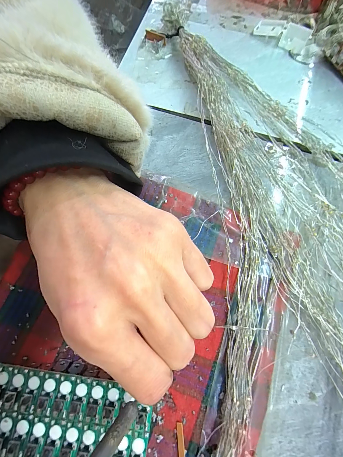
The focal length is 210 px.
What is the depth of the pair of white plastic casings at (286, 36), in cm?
21.3
